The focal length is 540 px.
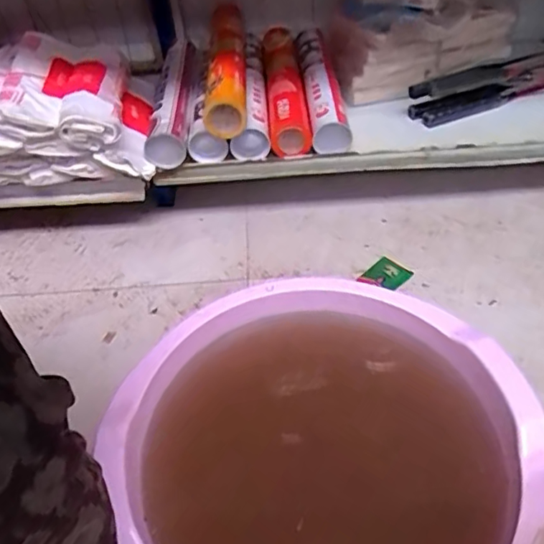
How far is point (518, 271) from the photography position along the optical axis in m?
0.841

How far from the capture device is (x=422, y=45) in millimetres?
910

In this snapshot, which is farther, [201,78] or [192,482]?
[192,482]

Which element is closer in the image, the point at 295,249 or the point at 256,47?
the point at 295,249

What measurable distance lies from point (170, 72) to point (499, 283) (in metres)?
0.651

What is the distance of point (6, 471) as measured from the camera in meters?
0.198

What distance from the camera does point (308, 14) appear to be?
1013 mm

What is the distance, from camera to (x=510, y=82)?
0.997 meters

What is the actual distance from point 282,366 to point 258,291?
0.772 metres

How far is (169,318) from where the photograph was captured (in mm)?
799

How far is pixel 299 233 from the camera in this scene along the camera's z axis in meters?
0.918

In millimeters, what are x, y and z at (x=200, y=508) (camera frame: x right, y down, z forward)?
(-227, 753, 1716)

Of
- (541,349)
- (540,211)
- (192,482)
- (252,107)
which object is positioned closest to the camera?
(541,349)

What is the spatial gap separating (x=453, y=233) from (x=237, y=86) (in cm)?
42.8

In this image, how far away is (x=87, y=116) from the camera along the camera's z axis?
2.510 feet

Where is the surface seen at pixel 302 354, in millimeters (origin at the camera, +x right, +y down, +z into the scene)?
(75, 204, 1329)

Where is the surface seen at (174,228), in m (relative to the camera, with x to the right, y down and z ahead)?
(-0.169, -0.075, 0.931)

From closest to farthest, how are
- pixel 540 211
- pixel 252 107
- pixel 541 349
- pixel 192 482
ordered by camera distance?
pixel 541 349, pixel 252 107, pixel 540 211, pixel 192 482

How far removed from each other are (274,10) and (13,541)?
3.358 ft

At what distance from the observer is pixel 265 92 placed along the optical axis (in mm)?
901

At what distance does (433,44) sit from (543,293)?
44.6 centimetres

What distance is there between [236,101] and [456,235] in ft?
1.385

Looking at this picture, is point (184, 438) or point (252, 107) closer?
point (252, 107)
